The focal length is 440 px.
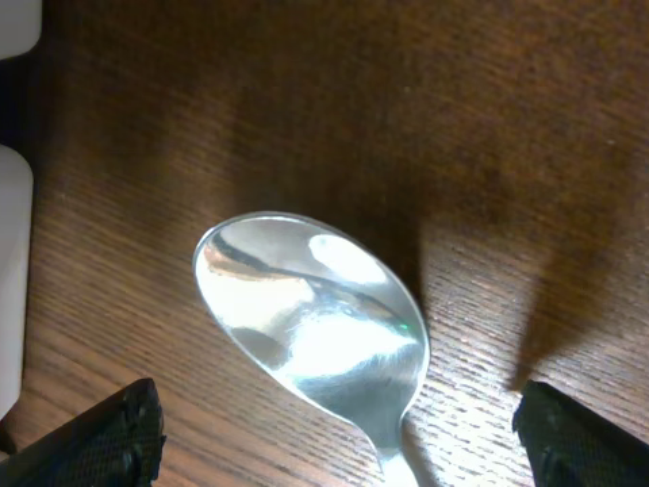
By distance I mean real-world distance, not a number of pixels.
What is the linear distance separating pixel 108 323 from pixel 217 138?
0.062 metres

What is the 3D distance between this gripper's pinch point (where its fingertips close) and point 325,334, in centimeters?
1.6

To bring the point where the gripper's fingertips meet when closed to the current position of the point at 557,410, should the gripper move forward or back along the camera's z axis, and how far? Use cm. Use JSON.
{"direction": "back", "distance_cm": 1.7}

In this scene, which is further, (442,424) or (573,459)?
(442,424)

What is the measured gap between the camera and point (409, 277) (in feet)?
0.324

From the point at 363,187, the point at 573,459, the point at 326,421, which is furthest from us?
the point at 326,421

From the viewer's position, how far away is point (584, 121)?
8.1 cm

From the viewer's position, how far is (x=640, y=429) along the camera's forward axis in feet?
0.320

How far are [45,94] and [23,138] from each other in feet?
0.045

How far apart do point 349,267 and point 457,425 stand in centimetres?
5.0

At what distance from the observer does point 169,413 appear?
12.8 centimetres

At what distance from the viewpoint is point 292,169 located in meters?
0.097

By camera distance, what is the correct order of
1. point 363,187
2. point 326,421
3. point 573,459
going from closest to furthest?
point 573,459 < point 363,187 < point 326,421

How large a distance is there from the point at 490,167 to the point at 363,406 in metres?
0.064

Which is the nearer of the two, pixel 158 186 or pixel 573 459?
pixel 573 459

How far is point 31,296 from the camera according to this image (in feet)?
0.411

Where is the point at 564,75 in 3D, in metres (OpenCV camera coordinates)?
(0.045, -0.031, 0.080)

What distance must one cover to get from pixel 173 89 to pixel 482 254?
0.251ft

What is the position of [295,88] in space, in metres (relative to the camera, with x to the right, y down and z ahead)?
(-0.006, -0.032, 0.091)

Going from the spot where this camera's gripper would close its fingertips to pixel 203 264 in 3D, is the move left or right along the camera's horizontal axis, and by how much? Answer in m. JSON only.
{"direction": "left", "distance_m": 0.031}

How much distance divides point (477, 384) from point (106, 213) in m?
0.100

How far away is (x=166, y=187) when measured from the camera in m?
0.105

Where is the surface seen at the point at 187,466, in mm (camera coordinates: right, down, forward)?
(-41, 67, 133)

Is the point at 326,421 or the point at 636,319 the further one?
the point at 326,421

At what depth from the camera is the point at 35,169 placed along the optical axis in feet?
0.367

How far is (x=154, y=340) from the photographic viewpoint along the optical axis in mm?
121

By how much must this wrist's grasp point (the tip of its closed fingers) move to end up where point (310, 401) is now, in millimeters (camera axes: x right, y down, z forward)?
(-6, 5, 15)
